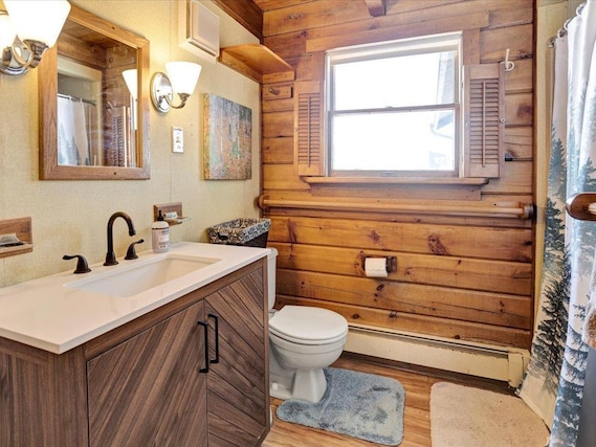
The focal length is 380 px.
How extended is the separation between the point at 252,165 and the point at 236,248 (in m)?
1.02

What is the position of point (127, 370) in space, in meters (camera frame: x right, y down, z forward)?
(-0.42, 0.36, 0.93)

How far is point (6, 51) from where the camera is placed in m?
1.09

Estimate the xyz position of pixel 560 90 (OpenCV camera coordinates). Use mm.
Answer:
(1244, -630, 1840)

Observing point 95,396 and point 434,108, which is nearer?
point 95,396

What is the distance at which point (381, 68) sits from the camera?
7.97 feet

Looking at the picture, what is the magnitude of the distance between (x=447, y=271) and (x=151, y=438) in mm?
1866

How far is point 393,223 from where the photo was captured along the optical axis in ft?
7.88

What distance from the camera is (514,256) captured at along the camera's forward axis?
2.19 meters

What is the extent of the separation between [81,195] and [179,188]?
55 centimetres

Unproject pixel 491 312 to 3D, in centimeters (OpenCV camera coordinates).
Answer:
(112, 52, 225)

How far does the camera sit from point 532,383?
2.03 metres

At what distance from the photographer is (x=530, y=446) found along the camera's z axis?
1.73 m

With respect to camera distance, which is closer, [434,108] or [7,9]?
[7,9]

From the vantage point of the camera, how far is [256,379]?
1.55 metres

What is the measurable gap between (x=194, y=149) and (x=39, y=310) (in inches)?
47.2

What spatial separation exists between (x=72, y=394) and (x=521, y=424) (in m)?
1.99

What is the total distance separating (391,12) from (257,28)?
0.88 m

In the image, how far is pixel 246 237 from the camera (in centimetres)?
200

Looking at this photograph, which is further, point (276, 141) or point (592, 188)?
point (276, 141)

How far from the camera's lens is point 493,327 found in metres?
2.25

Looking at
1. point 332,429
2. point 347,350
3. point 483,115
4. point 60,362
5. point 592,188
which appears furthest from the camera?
point 347,350

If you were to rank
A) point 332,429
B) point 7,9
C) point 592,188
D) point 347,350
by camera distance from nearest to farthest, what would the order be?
point 7,9, point 592,188, point 332,429, point 347,350
